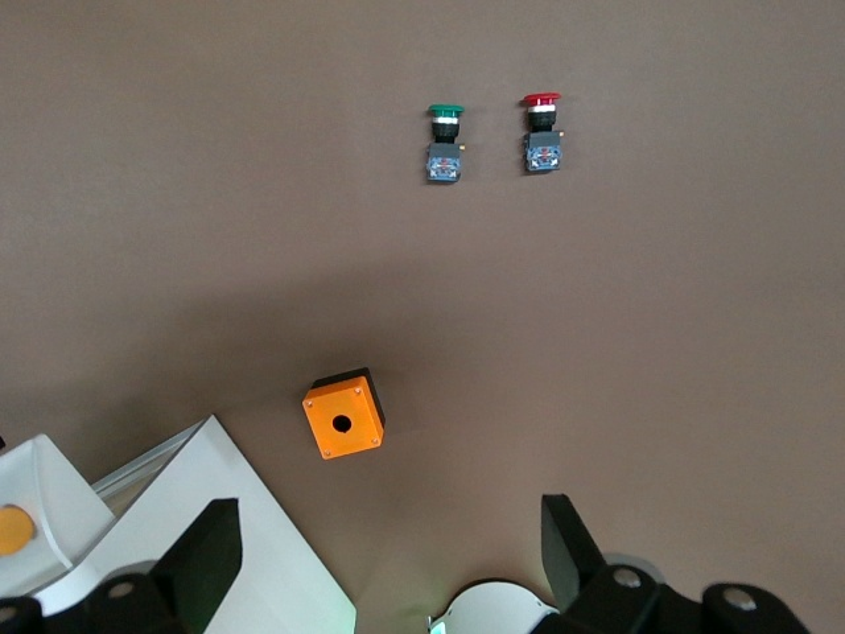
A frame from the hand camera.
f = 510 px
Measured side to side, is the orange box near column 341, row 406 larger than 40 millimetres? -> Yes
